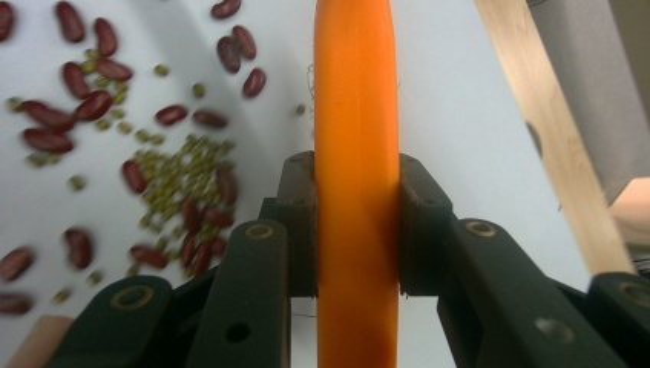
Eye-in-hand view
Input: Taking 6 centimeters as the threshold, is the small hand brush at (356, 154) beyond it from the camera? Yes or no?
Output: Yes
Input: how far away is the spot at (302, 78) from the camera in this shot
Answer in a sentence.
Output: Looking through the camera, the spot at (302, 78) is about 17.8 centimeters away.
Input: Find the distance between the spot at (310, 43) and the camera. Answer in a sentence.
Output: The estimated depth of the spot at (310, 43) from the camera is 18.2 centimeters.
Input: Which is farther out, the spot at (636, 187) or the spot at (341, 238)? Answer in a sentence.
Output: Given the spot at (636, 187) and the spot at (341, 238), the farther one from the lens is the spot at (636, 187).
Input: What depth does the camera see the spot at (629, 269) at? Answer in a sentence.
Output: Seen from the camera, the spot at (629, 269) lies at a depth of 35.4 centimeters.
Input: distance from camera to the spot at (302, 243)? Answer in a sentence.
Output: The camera's distance to the spot at (302, 243) comes out to 7.4 centimeters.
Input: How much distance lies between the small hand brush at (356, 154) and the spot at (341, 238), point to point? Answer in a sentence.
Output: The 3D distance between the small hand brush at (356, 154) and the spot at (341, 238) comes to 2.0 centimeters.
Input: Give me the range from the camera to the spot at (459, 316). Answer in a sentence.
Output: Seen from the camera, the spot at (459, 316) lies at a depth of 7.0 centimeters.
